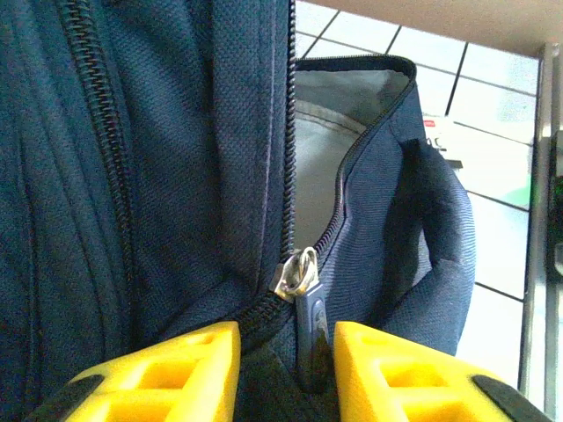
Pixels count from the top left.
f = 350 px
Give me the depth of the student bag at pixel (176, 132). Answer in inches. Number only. 3.7
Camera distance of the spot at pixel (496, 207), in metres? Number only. 0.337
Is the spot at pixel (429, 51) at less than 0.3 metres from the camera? no
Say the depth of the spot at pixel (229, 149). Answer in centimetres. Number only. 9.1
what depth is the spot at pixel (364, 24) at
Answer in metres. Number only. 0.532
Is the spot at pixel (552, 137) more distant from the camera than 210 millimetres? yes
